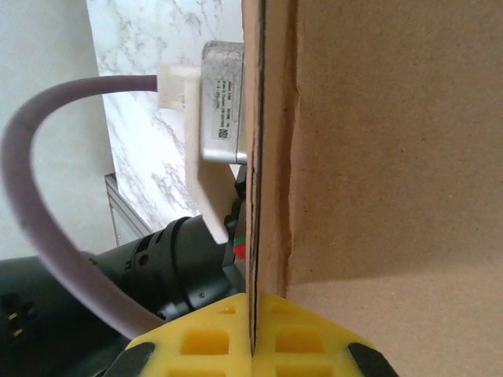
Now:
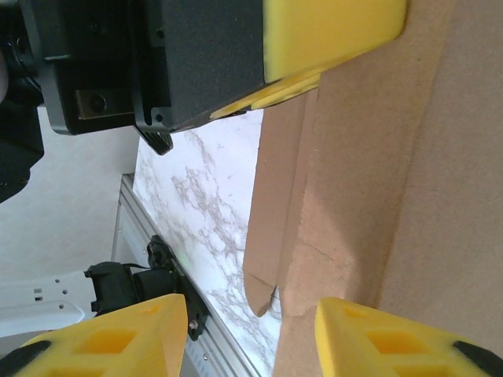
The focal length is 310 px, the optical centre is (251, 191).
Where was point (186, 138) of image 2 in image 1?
[154, 126]
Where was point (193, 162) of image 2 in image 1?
[168, 155]
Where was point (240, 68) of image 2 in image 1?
moved
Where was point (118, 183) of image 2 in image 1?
[103, 185]
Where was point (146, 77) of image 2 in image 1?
moved
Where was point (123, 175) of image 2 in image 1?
[106, 176]
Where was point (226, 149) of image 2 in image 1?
hidden
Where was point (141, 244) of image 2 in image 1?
hidden
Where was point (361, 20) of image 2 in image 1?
out of view
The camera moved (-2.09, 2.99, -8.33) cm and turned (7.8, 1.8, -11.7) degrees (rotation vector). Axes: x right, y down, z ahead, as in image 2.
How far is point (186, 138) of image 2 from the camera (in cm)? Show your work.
Match in image 1: (154, 126)
Lens distortion: small
Without the rotation = (154, 126) rotated by (-7.8, -1.8, 11.7) degrees = (156, 149)
Parallax in x = 156 - 186 = -30 px
Pixels from centre = 156 - 251 = -95 px
Depth = (focal length × move right - pixels from centre × move ahead) / parallax = (310 × (-2.09) - (-95) × (-8.33)) / (-30) = (-647.9 - 791.35) / (-30) = -1439.25 / (-30) = 48.0 cm
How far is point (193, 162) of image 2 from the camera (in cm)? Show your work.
Match in image 1: (168, 155)
Lens distortion: small
Without the rotation = (168, 155) rotated by (-7.8, -1.8, 11.7) degrees = (163, 180)
Parallax in x = 163 - 193 = -30 px
Pixels from centre = 163 - 251 = -88 px
Depth = (focal length × move right - pixels from centre × move ahead) / parallax = (310 × (-2.09) - (-88) × (-8.33)) / (-30) = (-647.9 - 733.04) / (-30) = -1380.94 / (-30) = 46.0 cm
